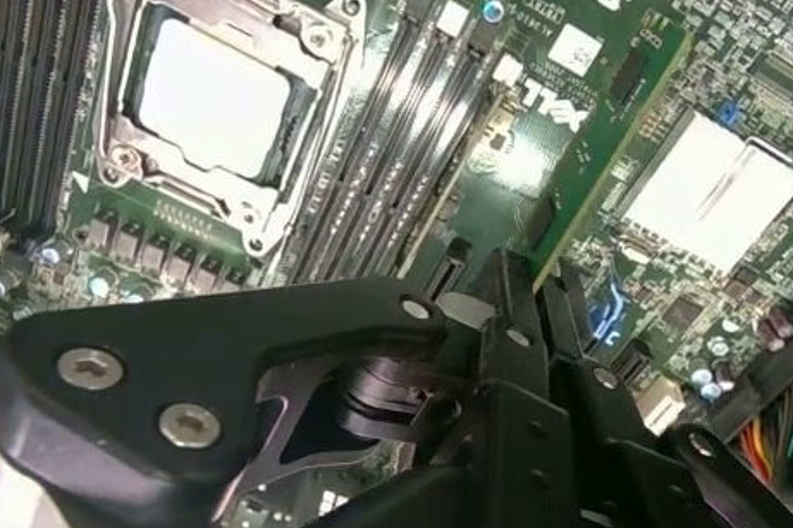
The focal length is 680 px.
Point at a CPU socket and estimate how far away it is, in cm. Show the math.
Position in the image: (229, 74)
Edges: (105, 57), (333, 132)
Size in the image = √((333 − 105)² + (132 − 57)²) = 240 px
Real size ≈ 7.7 cm
Depth = focal length × real size / size in the image = 680 × 7.7 / 240 = 21.8 cm
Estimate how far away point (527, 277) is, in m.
0.162
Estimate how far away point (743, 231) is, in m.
0.228
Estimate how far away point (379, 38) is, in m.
0.213
